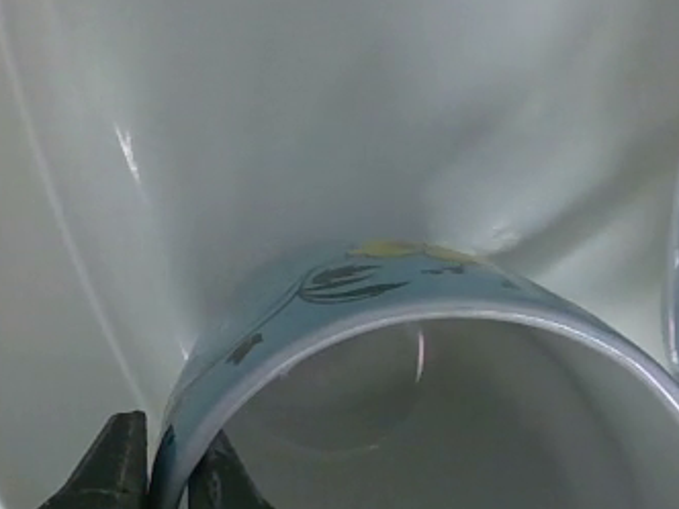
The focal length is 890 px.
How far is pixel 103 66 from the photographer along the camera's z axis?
19.1cm

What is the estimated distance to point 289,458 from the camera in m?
0.194

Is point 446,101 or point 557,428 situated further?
point 446,101

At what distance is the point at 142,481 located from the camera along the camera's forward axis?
0.393ft

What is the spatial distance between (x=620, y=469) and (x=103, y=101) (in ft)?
0.416

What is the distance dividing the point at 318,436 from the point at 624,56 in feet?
0.345

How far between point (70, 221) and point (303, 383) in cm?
6.4

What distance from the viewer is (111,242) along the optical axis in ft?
0.671

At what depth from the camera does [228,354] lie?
0.127 metres

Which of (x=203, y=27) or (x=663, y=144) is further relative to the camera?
(x=663, y=144)

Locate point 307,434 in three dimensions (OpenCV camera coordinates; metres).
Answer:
(-0.007, 0.040, 0.196)

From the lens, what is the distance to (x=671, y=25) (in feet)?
0.682

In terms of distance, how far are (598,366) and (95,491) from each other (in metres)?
0.078

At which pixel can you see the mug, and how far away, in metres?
(489,454), 0.173 metres

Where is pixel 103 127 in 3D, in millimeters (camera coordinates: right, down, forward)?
(-53, -29, 196)

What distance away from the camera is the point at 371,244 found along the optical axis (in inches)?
8.20

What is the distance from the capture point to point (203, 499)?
0.355 feet

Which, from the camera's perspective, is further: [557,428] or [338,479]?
[338,479]
